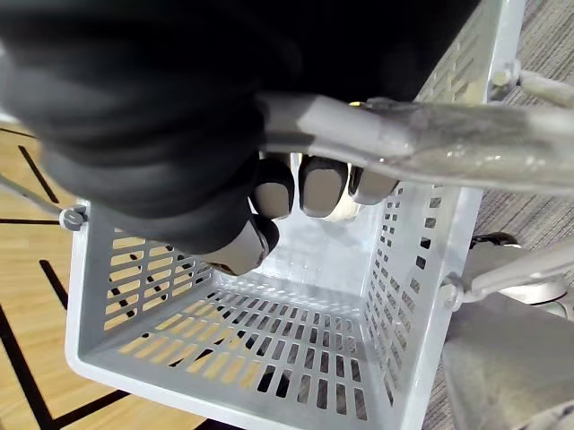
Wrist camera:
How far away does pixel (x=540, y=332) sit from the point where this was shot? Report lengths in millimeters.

157

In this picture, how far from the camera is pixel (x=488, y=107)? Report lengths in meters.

0.060

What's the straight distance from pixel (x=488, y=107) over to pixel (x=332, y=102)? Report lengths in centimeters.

3.5

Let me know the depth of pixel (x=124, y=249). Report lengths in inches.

9.9

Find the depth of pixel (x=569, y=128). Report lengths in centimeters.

5.3

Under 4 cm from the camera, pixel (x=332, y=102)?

no

